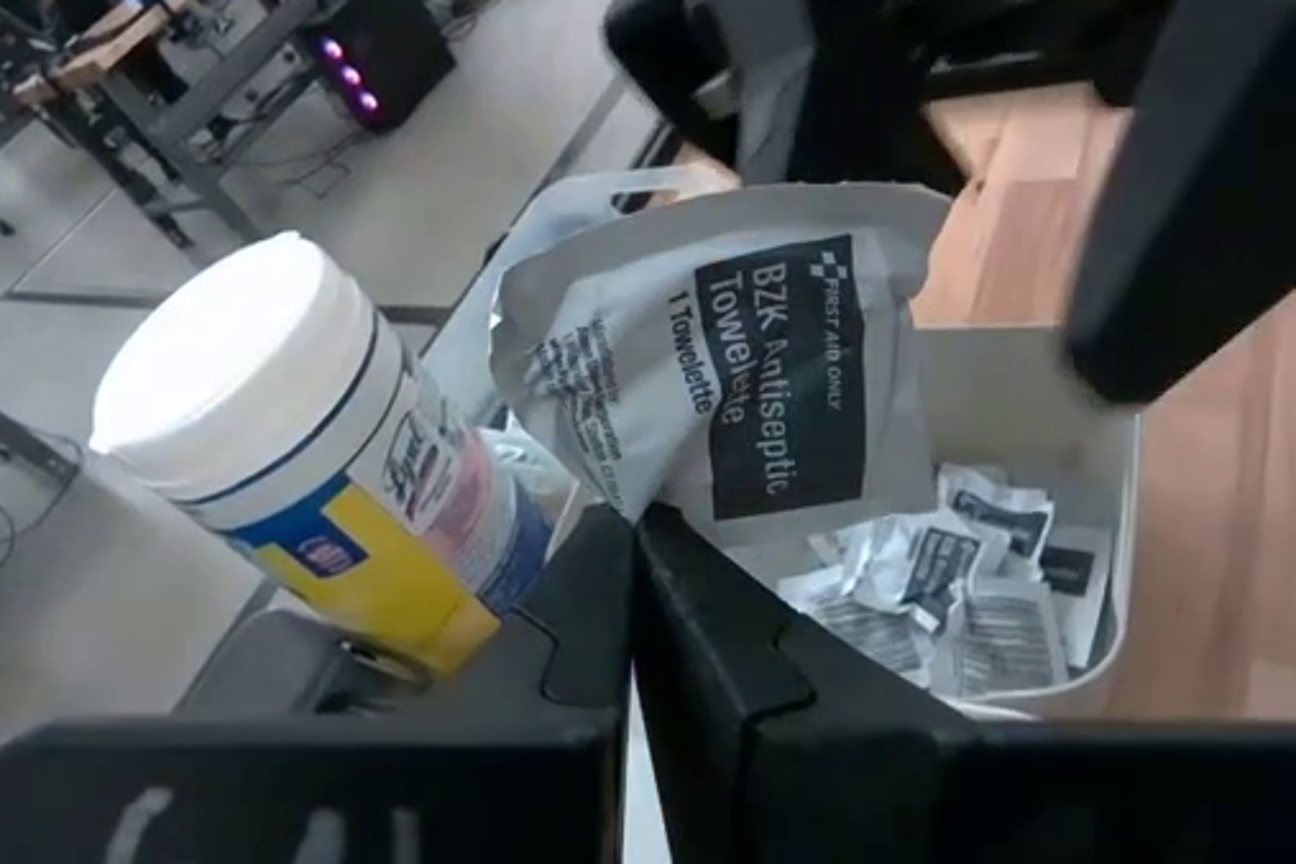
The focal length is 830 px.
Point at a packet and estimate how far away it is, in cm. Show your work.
Position in the image: (701, 343)
Opposite edges: (492, 366), (916, 366)
Apparent span = 916 - 492 = 424 px
True span ≈ 5.2 cm
Distance from the camera = focal length * true span / apparent span = 830 * 5.2 / 424 = 10.2 cm
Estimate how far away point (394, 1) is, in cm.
322.6
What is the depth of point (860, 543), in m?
0.329
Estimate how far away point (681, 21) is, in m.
0.166
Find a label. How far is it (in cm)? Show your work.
Position in the image: (775, 297)
Opposite edges: (757, 255), (801, 507)
Apparent span = sqrt((801 - 757)^2 + (507 - 255)^2) = 256 px
True span ≈ 3.2 cm
Distance from the camera = focal length * true span / apparent span = 830 * 3.2 / 256 = 10.4 cm
